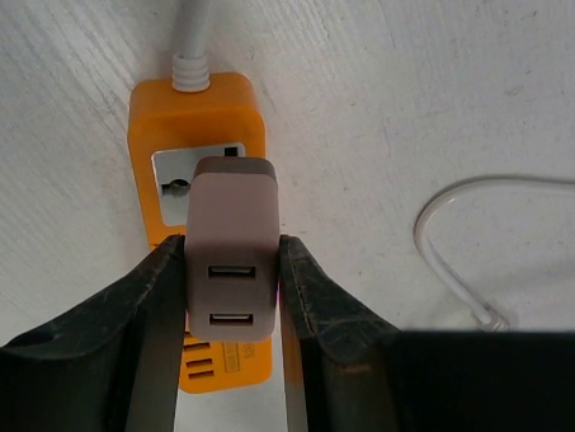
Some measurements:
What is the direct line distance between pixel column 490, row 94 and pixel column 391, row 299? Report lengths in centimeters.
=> 12.5 cm
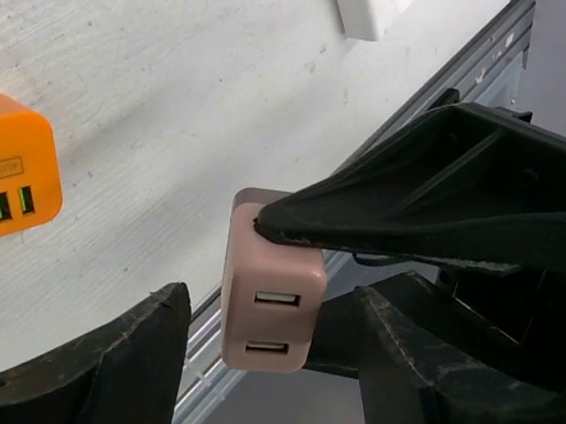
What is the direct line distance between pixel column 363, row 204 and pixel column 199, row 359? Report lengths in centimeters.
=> 28.2 cm
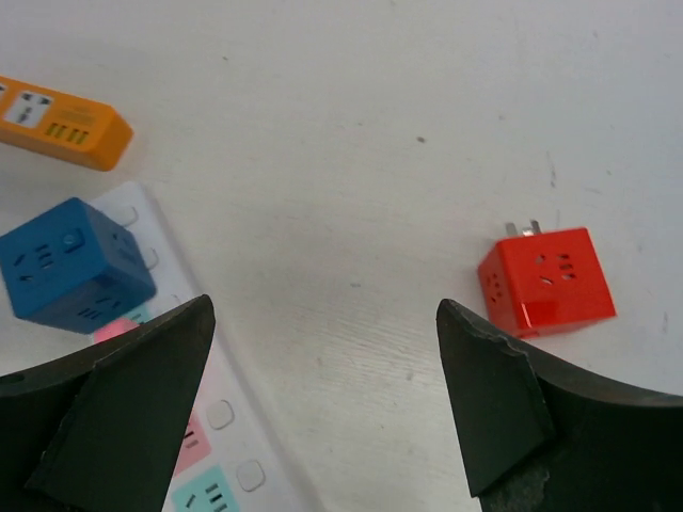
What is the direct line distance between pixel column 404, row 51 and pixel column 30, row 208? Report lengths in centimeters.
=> 36.7 cm
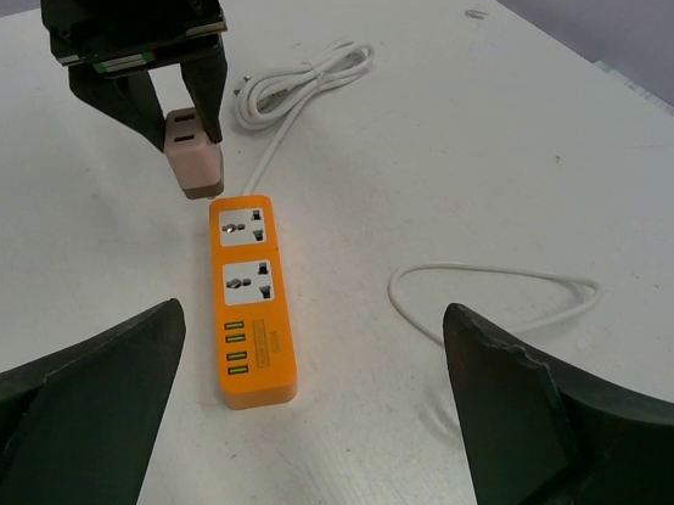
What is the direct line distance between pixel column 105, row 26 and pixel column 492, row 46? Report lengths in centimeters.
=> 49.6 cm
